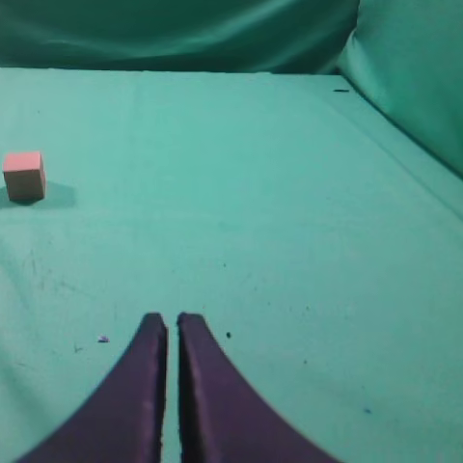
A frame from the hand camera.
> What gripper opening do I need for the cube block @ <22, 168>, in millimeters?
Something like 32 millimeters.
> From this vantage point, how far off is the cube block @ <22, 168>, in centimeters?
It's roughly 39.7 centimeters from the lens.
